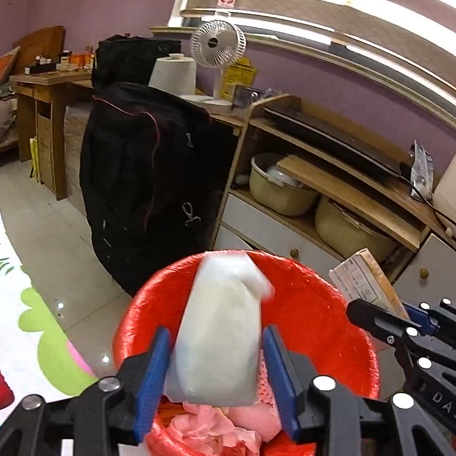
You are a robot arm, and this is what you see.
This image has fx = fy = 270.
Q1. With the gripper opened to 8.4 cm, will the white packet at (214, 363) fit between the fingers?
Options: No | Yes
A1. Yes

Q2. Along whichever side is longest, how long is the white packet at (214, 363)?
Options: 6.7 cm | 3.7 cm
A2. 6.7 cm

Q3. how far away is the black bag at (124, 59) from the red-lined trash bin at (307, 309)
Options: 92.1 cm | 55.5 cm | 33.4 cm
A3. 92.1 cm

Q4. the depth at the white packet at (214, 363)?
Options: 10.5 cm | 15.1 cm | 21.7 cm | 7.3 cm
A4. 10.5 cm

